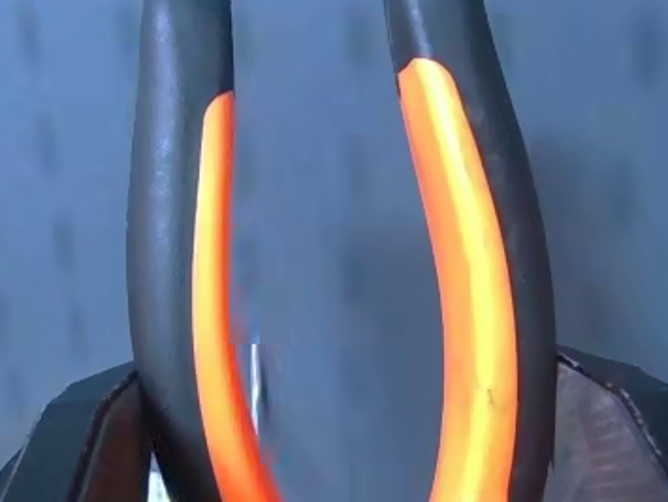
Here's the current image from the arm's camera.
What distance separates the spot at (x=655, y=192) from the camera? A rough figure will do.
15 centimeters

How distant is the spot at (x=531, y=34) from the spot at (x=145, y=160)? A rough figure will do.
9 centimeters

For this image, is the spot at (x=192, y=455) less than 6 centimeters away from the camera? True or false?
false

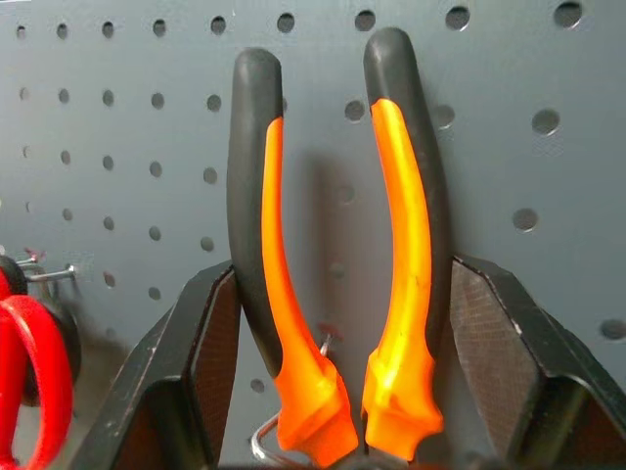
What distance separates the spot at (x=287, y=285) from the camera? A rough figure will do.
9 centimeters

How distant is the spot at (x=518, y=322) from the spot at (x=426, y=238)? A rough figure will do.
3 centimeters

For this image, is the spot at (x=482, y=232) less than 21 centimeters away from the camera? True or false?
true

